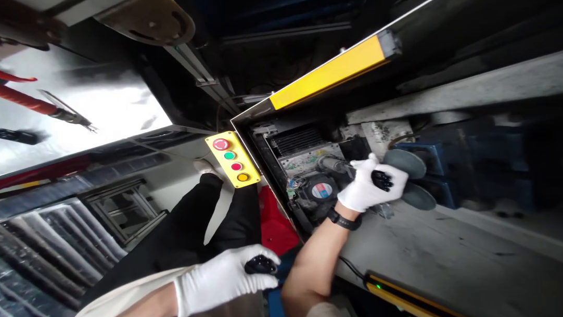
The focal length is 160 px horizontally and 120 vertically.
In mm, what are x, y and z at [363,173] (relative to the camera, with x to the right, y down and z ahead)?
(146, 35, 295)

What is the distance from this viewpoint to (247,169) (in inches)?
16.52

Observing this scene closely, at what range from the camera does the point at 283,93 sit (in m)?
0.24

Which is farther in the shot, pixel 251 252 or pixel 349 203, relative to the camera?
pixel 349 203

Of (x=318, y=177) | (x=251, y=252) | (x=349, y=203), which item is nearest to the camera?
(x=251, y=252)

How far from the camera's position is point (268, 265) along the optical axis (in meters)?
0.28

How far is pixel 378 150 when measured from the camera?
21.29 inches

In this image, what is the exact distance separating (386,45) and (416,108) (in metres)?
0.28

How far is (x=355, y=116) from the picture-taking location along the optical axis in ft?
1.81

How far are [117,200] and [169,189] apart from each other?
1.488 ft

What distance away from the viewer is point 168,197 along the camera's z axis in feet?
3.98

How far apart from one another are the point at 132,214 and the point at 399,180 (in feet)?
5.67

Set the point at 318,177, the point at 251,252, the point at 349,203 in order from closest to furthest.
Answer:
the point at 251,252 < the point at 349,203 < the point at 318,177

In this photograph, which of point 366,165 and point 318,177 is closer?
point 366,165

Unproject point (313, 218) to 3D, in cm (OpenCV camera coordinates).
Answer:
(12.2, 30.1, 64.2)

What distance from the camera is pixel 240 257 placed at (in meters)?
0.27

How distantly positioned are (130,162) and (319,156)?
3.333 feet

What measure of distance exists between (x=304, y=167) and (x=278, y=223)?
0.59 m

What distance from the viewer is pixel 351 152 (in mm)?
604

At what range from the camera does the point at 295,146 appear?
0.53m

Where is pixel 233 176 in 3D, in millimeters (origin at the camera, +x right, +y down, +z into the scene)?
(-124, 61, 417)

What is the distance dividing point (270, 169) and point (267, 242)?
65.8 cm
